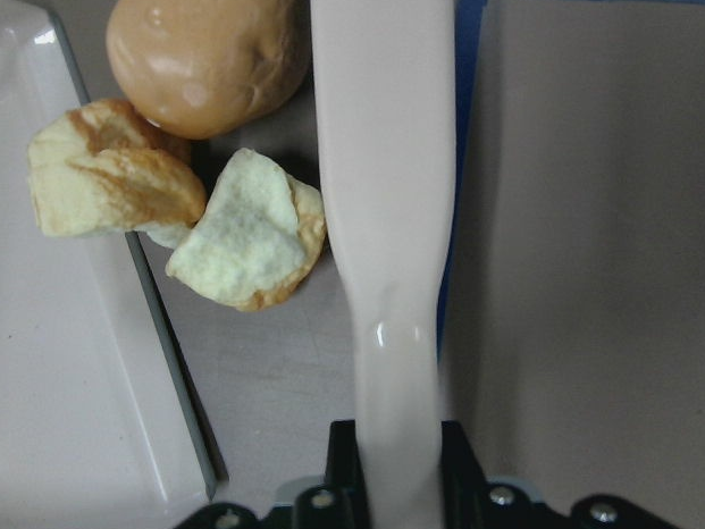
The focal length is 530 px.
The point at 586,50 vs the point at 389,339: is the first one nearer the camera? Answer yes or no.
No
Find the distance between the point at 545,332 and the camera. I need it in mm.
The depth is 199 mm.
Please estimate how far the point at 586,50 lies from the point at 158,263. I need it in mm.
About 189 mm, straight-line.
How long would a straight line from the point at 545,332 to the point at 464,174 be? I need it in mm.
Roughly 67 mm.
How far is the point at 464,174 from me, looking through this camera? I need it in mm.
Roughly 203 mm.
